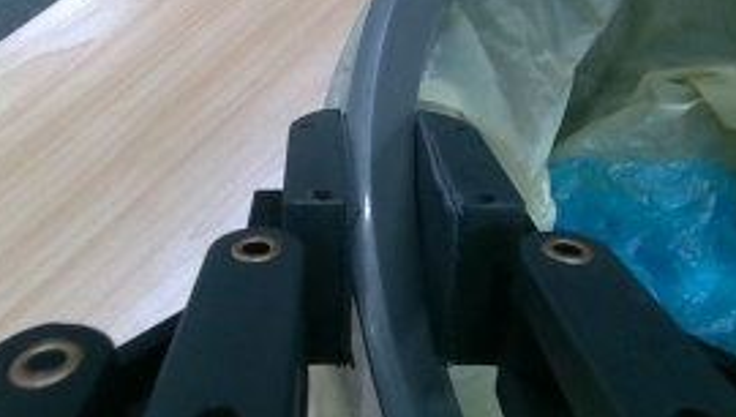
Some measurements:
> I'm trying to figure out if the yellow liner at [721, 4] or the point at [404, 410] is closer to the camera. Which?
the point at [404, 410]
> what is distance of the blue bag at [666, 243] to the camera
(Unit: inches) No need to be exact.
9in
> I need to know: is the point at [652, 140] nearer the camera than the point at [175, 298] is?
yes
